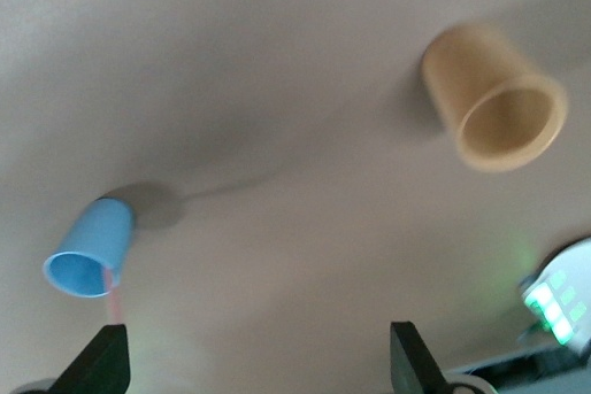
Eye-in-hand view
[request] What's the minimum gripper opening that fits around the cup @ (503, 111)? [centimeters]
[reply] 8.7 cm
[request] Can u tell how long the cup @ (503, 111) is
[centimeters]
[reply] 14.2 cm
